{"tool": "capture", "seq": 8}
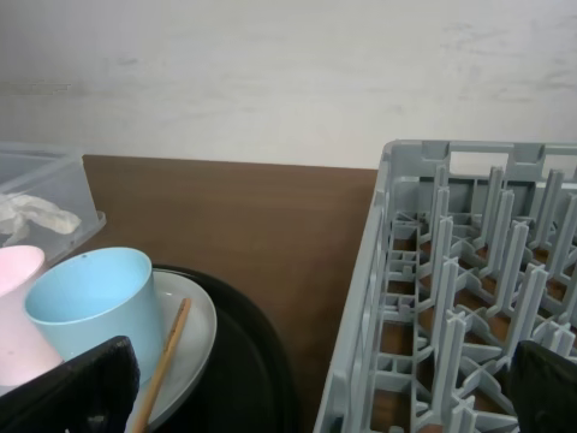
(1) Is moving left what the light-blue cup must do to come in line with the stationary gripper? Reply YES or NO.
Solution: NO
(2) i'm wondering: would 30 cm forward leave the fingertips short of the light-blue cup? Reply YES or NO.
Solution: NO
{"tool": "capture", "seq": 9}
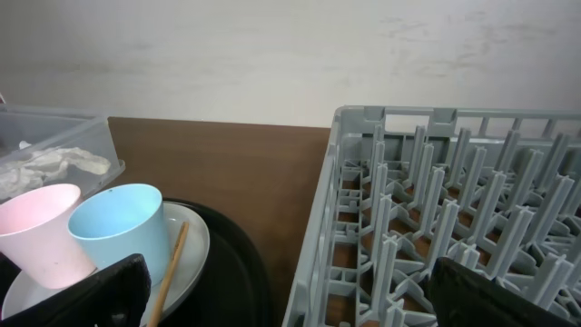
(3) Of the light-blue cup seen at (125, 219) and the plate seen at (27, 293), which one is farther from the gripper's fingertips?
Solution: the plate
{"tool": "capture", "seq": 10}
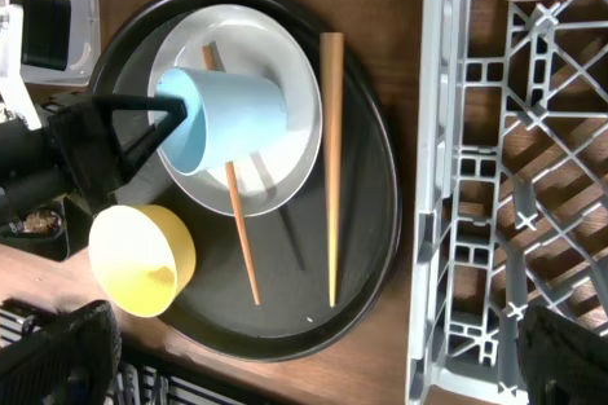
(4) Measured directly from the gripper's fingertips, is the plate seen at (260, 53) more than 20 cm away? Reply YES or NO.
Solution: YES
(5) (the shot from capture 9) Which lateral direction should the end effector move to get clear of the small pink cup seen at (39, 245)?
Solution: right
